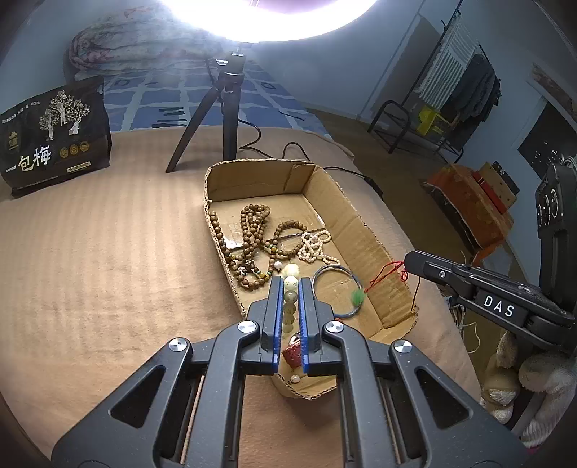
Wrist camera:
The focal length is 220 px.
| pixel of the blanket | 108,259 |
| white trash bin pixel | White trash bin not found. |
